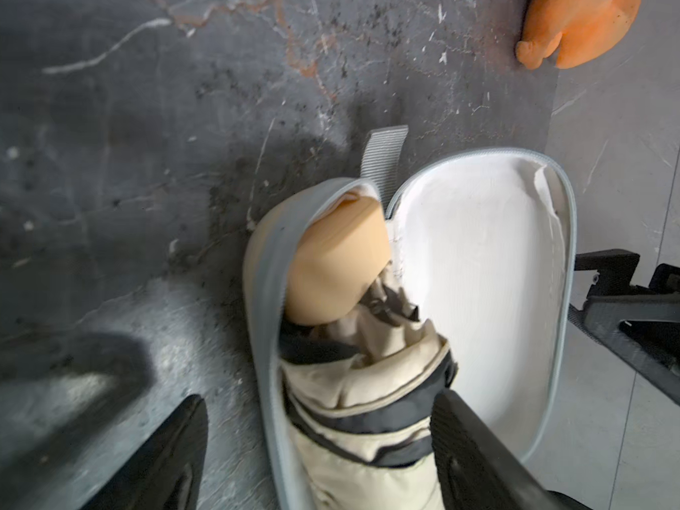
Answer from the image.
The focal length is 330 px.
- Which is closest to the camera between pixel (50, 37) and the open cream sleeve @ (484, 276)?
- Pixel (50, 37).
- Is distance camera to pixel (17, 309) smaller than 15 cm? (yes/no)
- Yes.
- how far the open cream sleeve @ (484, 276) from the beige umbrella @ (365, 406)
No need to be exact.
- Approx. 12 cm.
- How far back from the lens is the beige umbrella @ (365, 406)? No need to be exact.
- Approx. 11 cm.
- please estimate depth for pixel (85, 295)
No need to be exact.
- Approx. 8 cm.
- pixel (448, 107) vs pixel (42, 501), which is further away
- Pixel (448, 107).
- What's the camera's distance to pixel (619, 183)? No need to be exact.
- Approx. 61 cm.
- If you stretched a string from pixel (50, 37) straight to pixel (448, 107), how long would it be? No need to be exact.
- Approx. 23 cm.
